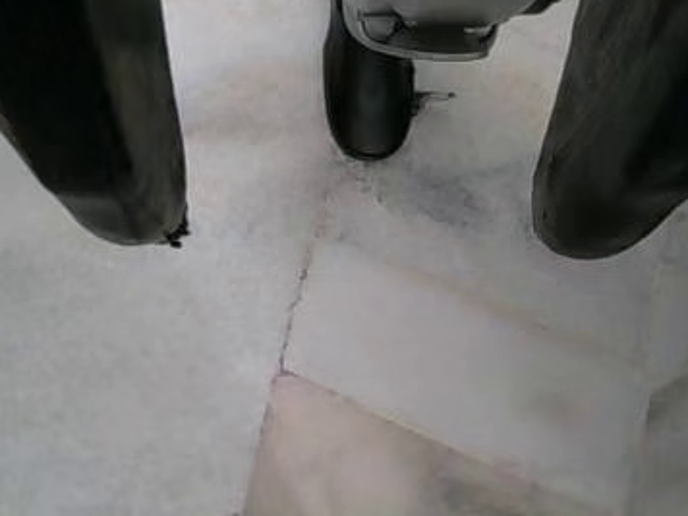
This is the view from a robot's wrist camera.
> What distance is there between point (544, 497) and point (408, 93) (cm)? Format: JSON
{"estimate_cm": 34.1}
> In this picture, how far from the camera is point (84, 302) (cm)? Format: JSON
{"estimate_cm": 60.9}
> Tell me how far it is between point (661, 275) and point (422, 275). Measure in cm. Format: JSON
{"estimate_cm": 19.6}
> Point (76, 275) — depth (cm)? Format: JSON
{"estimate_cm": 61.0}
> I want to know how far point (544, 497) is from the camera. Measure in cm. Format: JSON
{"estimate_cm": 61.5}
